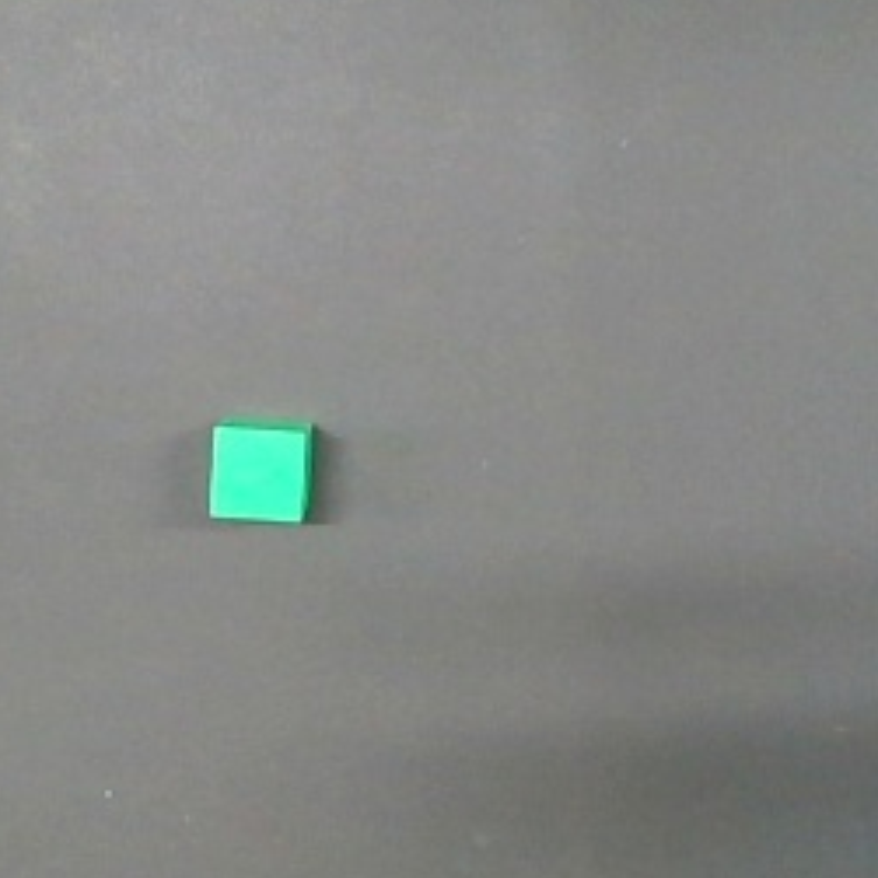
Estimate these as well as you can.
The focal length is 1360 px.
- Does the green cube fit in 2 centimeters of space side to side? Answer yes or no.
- no
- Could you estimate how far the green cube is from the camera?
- Depth: 51.8 centimeters.
